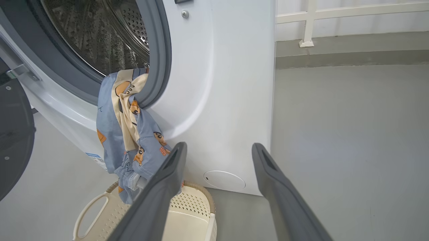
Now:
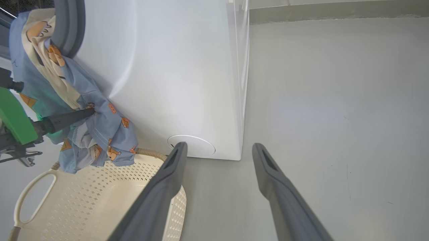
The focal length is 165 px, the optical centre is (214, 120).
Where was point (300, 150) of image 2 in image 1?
[323, 192]
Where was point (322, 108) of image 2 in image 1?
[343, 151]
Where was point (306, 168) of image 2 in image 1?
[330, 210]
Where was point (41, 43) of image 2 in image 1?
[126, 97]
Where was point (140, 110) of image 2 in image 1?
[188, 149]
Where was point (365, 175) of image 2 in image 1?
[387, 220]
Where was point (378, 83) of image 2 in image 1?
[398, 129]
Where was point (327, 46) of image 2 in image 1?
[346, 91]
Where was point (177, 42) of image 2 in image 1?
[231, 109]
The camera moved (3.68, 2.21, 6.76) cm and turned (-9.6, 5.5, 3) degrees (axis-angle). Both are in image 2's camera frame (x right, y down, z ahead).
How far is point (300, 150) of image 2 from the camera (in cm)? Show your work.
Same point in image 1: (323, 192)
Lens distortion: small
Corrected for the turn = (323, 192) rotated by (9.6, -5.5, -3) degrees = (299, 153)
Disparity in y = 153 - 150 = 3 px, too small to triangulate
Estimated depth ~ 38.1 cm
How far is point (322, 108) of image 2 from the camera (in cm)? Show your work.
Same point in image 1: (343, 151)
Lens distortion: small
Corrected for the turn = (343, 151) rotated by (9.6, -5.5, -3) degrees = (318, 116)
Disparity in y = 116 - 108 = 8 px, too small to triangulate
Estimated depth ~ 44.2 cm
